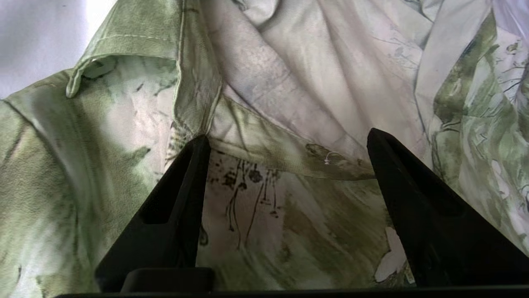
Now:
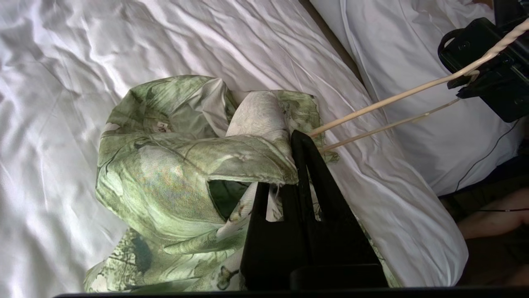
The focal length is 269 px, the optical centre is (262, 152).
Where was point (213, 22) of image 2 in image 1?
out of view
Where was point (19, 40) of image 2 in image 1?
out of view
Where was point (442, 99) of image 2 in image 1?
out of view
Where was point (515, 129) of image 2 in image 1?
out of view
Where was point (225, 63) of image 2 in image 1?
out of view
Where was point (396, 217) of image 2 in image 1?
out of view
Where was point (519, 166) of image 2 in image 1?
out of view
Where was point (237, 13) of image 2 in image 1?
out of view
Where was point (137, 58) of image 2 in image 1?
out of view
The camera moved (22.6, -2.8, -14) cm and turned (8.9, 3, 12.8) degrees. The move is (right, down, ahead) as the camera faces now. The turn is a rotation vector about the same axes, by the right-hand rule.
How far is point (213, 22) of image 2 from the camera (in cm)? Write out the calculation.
In image 1: out of view, so can't triangulate
Depth ~ 52.5 cm
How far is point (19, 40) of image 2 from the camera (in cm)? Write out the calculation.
In image 1: out of view, so can't triangulate
Depth ~ 34.8 cm
